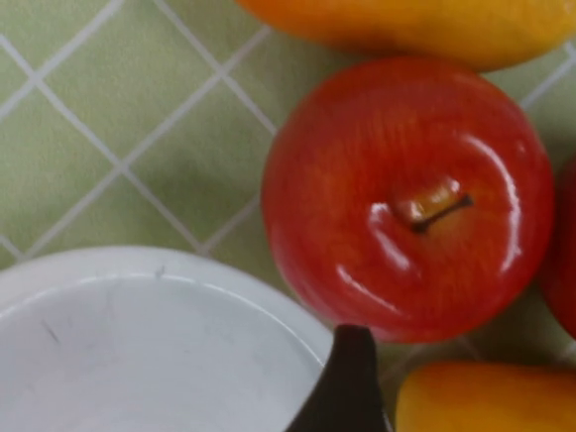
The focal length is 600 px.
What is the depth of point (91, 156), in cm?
21.1
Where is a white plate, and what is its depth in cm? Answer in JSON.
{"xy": [153, 362], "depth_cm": 21.7}
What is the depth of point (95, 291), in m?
0.21
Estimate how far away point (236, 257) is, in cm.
21.6
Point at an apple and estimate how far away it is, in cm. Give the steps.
Pixel: (408, 178)
Edges: (270, 148), (544, 248)
Size in pixels = √((544 − 270)² + (248 − 148)²) = 292 px
Actual size ≈ 8.3 cm
Distance = focal length × actual size / size in pixels = 600 × 8.3 / 292 = 17.1 cm
